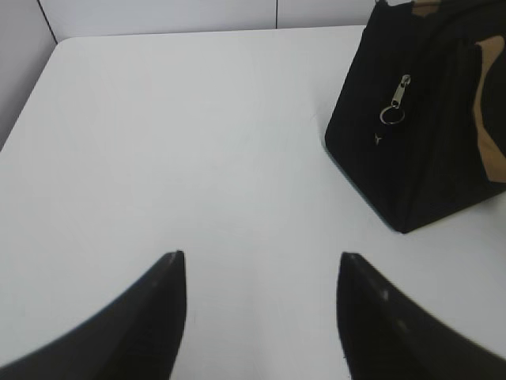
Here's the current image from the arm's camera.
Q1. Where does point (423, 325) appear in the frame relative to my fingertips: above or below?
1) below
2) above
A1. 1) below

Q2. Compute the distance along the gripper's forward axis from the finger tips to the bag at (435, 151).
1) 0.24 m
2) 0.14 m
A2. 1) 0.24 m

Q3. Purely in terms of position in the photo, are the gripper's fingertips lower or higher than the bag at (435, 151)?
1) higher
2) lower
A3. 2) lower

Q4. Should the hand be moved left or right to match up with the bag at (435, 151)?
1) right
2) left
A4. 1) right

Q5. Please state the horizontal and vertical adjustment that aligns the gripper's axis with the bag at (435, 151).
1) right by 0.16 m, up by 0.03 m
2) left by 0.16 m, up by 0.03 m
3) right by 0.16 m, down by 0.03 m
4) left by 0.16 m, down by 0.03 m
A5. 3) right by 0.16 m, down by 0.03 m

